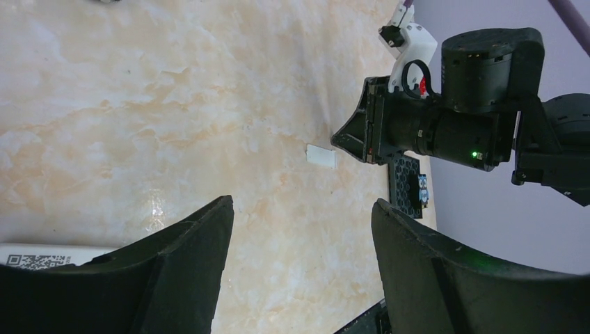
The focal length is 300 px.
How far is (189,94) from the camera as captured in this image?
276 millimetres

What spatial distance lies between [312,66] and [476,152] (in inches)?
9.63

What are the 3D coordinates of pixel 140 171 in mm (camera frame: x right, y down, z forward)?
(-127, 4, 237)

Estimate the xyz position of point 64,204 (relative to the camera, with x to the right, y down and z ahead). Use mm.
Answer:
(-158, 25, 199)

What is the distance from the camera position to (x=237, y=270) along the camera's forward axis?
0.296 meters

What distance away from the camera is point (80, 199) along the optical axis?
0.206 metres

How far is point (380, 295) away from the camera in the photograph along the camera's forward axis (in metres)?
0.499

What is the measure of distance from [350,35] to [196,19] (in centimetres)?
30.0

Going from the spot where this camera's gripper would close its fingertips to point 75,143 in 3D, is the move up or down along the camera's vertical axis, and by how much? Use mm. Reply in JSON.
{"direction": "up", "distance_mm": 36}

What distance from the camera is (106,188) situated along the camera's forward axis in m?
0.219

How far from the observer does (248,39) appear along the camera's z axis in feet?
1.103

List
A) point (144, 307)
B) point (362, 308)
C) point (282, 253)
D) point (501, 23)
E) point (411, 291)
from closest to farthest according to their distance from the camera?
point (144, 307), point (411, 291), point (282, 253), point (362, 308), point (501, 23)

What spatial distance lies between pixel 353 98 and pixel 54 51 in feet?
1.285

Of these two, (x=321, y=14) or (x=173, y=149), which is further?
(x=321, y=14)

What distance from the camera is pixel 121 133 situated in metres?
0.230

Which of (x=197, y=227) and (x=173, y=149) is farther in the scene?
(x=173, y=149)

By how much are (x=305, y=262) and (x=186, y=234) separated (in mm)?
294

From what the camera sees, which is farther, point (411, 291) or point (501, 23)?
point (501, 23)

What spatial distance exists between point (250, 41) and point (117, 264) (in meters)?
0.316

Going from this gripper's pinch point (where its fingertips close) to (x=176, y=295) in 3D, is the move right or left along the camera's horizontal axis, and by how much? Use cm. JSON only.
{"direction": "left", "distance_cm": 3.5}

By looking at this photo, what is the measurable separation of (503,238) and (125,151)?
0.788 metres

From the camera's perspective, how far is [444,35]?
0.781 meters

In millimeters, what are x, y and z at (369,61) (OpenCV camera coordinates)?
(129, -195, 554)

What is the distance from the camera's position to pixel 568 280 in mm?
41

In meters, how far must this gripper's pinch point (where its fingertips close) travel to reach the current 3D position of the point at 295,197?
0.219

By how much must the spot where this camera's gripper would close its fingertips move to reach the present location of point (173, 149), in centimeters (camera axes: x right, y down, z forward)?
(-10.9, -3.5, 11.0)

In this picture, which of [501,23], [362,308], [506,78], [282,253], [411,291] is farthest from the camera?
[501,23]
